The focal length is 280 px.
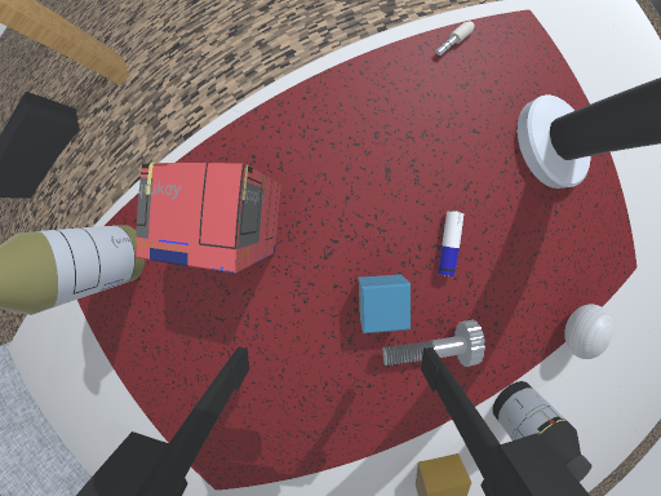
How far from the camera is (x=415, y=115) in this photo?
0.674 feet

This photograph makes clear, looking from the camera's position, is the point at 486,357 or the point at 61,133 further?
the point at 61,133

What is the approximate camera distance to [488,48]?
0.635ft

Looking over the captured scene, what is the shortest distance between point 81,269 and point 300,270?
0.564 ft

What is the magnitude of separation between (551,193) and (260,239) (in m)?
0.262

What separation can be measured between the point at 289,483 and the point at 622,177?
1.793 feet

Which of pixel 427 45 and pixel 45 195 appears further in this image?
pixel 45 195

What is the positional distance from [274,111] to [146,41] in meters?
1.508

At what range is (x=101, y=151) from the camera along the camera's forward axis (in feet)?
3.335

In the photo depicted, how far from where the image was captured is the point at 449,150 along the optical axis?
207mm

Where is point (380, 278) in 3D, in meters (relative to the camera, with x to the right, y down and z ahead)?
(0.038, 0.023, 0.210)

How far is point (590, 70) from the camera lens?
7.31 inches

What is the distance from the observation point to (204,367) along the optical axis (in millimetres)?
235

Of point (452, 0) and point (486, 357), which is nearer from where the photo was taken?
point (486, 357)

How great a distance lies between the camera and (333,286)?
0.222 metres

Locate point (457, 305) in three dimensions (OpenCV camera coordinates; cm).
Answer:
(10.9, 4.9, 22.0)

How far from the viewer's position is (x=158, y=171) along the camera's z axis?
129mm

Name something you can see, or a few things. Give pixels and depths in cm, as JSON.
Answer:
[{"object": "block", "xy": [443, 477], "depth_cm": 20.9}, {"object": "bolt", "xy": [449, 346], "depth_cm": 19.8}, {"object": "box", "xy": [205, 215], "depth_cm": 13.0}, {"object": "battery", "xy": [451, 243], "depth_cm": 20.2}, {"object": "cube", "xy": [385, 304], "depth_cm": 18.7}, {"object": "ball", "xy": [589, 331], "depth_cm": 17.4}]
